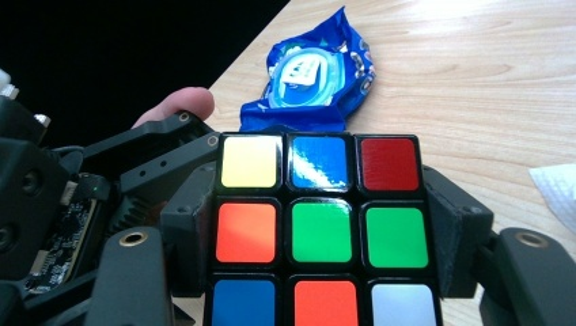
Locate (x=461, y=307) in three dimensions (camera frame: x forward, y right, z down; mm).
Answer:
(164, 98, 81)

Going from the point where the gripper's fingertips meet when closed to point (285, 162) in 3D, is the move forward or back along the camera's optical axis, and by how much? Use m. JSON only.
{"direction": "back", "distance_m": 0.023}

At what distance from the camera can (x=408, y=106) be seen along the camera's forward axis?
0.893ft

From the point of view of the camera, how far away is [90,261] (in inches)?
4.55

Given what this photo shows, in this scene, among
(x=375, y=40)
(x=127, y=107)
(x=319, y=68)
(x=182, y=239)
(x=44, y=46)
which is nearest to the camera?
(x=182, y=239)

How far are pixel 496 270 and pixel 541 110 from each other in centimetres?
20.9

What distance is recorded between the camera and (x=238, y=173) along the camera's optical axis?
0.087 meters

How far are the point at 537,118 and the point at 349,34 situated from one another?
0.684 feet

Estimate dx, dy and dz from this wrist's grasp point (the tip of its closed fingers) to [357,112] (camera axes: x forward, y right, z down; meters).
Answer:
(0.188, 0.063, -0.058)

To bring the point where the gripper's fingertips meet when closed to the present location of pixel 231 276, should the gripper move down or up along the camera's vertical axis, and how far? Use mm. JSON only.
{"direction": "down", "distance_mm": 23}

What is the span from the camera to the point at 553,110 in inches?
8.11

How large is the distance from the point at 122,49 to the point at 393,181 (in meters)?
0.824

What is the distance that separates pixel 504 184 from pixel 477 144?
3.7 cm

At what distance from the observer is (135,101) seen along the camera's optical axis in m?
0.755

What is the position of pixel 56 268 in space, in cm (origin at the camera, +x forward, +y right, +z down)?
(10.8, -8.5, 3.9)

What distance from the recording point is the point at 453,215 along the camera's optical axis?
7.1 cm

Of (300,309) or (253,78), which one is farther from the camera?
(253,78)

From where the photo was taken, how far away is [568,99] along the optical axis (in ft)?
0.675

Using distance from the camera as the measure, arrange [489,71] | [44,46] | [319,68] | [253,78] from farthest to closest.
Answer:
[44,46], [253,78], [319,68], [489,71]

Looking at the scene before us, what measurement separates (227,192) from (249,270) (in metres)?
0.023

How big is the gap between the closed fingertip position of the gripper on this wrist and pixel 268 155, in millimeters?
28

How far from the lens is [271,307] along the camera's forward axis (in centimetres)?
7.6

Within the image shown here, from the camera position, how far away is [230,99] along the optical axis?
0.451m

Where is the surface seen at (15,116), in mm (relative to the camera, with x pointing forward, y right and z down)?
(101, -93, -16)

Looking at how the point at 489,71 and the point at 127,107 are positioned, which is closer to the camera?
the point at 489,71

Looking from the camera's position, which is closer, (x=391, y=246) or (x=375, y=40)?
(x=391, y=246)
